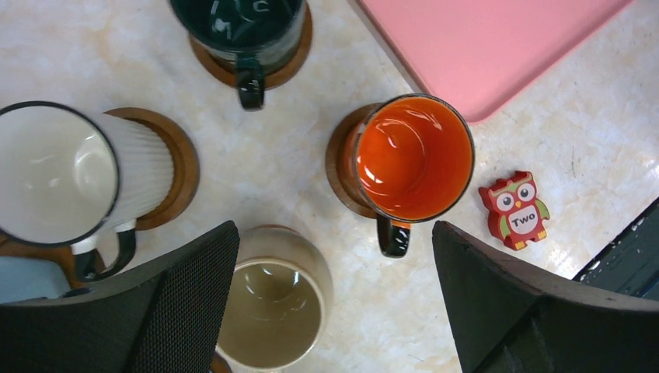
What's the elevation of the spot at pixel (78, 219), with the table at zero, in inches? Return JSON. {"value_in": 3.9}
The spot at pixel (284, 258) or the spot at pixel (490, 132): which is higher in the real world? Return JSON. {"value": "spot at pixel (284, 258)"}
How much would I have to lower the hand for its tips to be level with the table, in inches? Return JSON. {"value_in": 6.9}
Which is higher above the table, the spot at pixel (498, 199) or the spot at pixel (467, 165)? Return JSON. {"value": "spot at pixel (467, 165)"}
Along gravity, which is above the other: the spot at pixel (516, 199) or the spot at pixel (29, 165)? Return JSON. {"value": "spot at pixel (29, 165)"}
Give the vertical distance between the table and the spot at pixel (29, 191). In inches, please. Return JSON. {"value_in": 4.0}
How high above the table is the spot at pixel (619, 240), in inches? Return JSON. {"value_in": 0.0}
